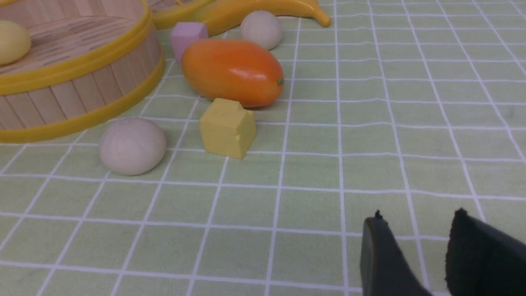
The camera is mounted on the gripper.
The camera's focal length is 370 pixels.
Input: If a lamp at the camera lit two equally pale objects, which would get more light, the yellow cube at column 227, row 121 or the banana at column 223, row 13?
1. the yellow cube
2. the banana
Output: 1. the yellow cube
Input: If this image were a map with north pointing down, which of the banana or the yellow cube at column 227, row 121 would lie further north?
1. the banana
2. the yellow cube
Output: 2. the yellow cube
